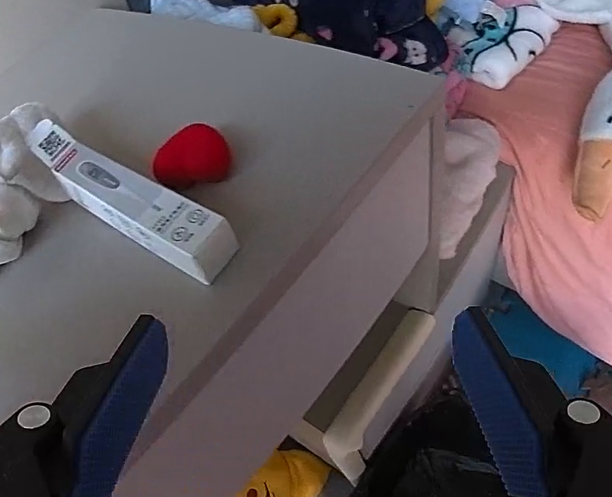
Input: What's the depth of the spot at (x=543, y=100) in this frame? Roughly is fine.
Output: Roughly 64 cm
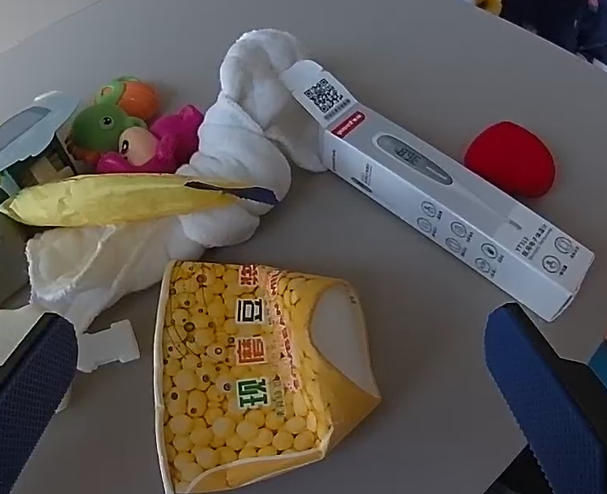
Input: What's the depth of the spot at (x=472, y=454) in this frame? Roughly is fine.
Output: Roughly 18 cm
